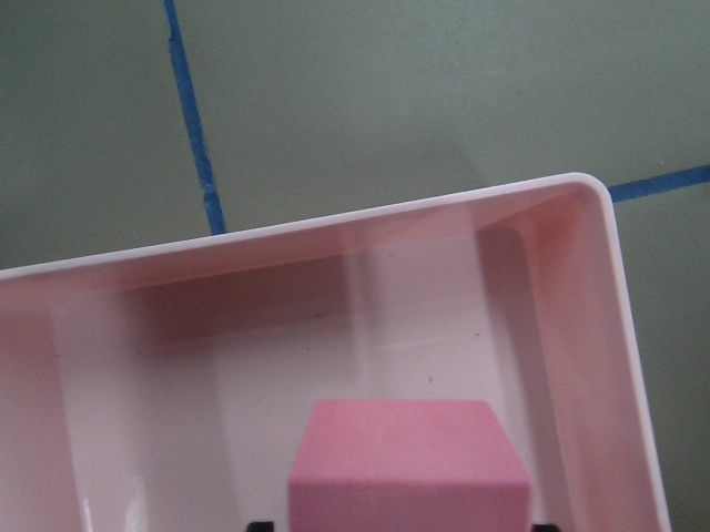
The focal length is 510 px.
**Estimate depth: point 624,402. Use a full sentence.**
Along the camera's viewing axis, point 624,402 is 0.221 m out.

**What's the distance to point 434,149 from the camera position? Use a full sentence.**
The distance from the camera to point 434,149 is 0.322 m.

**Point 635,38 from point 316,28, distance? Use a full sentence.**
Point 635,38 and point 316,28 are 0.199 m apart.

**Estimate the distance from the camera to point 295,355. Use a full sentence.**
The camera's distance to point 295,355 comes out to 0.321 m.

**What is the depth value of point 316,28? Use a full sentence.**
The depth of point 316,28 is 0.330 m.

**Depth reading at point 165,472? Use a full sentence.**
Along the camera's viewing axis, point 165,472 is 0.324 m out.

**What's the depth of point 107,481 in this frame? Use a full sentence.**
From the lens, point 107,481 is about 0.326 m away.

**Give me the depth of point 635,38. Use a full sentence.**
From where the picture was taken, point 635,38 is about 0.316 m away.

